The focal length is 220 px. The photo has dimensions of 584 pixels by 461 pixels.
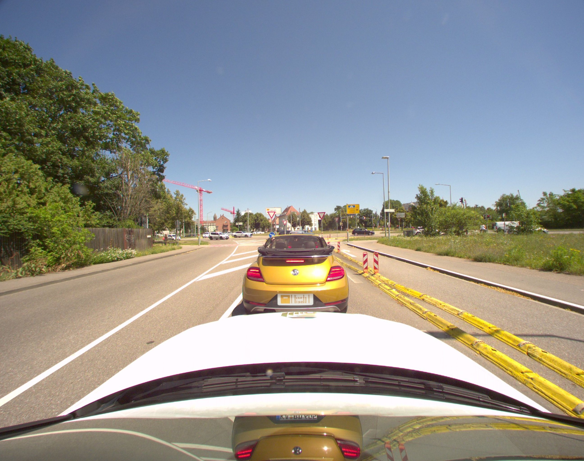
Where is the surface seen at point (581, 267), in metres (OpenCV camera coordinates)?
(7.67, 1.02, 5.87)

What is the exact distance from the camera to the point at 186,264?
11.2m

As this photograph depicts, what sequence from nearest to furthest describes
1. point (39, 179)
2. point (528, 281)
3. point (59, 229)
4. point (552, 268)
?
point (528, 281)
point (552, 268)
point (59, 229)
point (39, 179)

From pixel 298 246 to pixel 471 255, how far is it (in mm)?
8478

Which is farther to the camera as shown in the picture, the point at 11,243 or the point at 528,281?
the point at 11,243

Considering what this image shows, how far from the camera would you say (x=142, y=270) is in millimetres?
10016

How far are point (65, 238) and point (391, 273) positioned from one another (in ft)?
47.5

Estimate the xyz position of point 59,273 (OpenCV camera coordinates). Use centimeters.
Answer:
(-1001, 186, 926)

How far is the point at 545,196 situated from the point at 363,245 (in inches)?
2254

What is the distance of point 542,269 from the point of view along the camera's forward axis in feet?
21.5

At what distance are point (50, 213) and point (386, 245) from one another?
64.7 feet

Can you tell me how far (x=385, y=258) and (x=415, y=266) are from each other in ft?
8.17

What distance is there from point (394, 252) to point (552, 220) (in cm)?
6112

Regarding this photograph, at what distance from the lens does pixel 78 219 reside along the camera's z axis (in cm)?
1264

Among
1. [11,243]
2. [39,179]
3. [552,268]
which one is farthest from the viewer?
[39,179]

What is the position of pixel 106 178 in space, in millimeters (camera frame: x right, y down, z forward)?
(-17452, -4594, 20088)

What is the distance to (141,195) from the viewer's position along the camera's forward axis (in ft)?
56.8

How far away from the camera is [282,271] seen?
3435mm

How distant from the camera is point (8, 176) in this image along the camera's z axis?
10677 mm

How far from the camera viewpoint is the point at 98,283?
735 centimetres

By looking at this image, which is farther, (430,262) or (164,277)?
(430,262)

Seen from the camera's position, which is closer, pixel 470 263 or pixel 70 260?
pixel 470 263

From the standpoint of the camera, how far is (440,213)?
2452 cm
